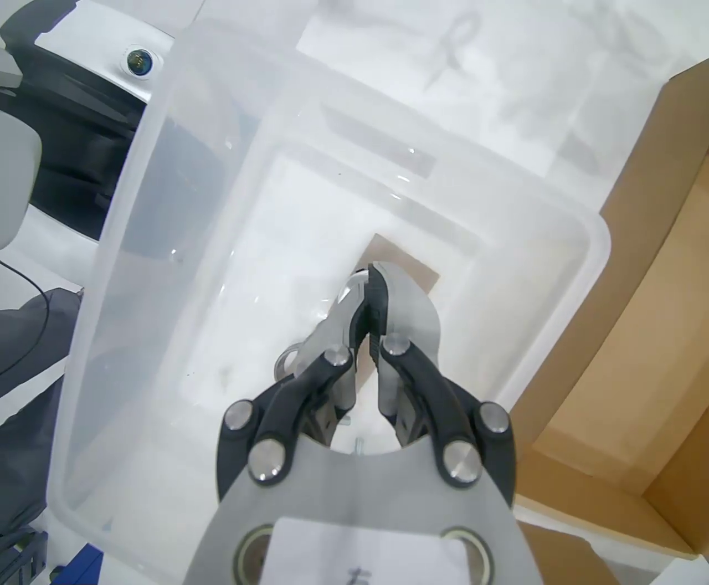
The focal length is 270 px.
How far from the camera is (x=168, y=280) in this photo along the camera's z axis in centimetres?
21.3

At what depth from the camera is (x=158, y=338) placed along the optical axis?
0.727 ft

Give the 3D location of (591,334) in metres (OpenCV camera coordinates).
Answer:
(0.138, 0.032, 0.153)

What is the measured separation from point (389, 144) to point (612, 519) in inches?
12.50

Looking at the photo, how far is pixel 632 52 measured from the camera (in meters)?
0.18

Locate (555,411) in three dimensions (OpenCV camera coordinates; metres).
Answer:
(0.115, 0.077, 0.151)

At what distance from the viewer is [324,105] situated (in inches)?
7.47

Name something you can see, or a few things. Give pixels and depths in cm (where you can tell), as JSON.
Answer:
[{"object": "clear bin", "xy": [133, 183]}, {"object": "metal ring", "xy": [281, 359]}, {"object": "brown card", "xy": [407, 260], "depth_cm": 20.8}]

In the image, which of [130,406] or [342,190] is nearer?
[342,190]

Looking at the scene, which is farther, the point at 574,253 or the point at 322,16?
the point at 574,253

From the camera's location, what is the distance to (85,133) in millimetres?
522

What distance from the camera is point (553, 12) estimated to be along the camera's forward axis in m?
0.17

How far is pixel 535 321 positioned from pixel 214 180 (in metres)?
0.28

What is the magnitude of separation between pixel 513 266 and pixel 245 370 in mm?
236

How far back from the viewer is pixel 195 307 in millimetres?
217

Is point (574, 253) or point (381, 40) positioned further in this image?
point (574, 253)

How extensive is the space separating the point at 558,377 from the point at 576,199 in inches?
5.24

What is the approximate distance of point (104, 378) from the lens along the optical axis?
0.23m
